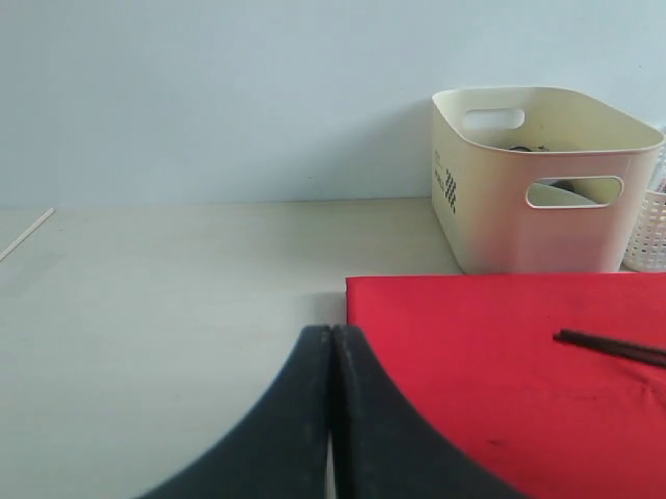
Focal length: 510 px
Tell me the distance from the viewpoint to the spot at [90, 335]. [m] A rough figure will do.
The spot at [90, 335] sits 0.45 metres from the camera.
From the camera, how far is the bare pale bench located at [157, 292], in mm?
The bare pale bench located at [157, 292] has a depth from the camera of 511 millimetres.
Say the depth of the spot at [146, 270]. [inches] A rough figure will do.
In camera coordinates, the spot at [146, 270] has a depth of 22 inches.
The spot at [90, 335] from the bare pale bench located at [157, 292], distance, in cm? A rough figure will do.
The Euclidean distance from the spot at [90, 335] to the bare pale bench located at [157, 292] measures 8 centimetres.
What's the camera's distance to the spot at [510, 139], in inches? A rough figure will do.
The spot at [510, 139] has a depth from the camera of 26 inches.
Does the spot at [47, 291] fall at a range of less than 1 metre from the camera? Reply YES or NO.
YES.
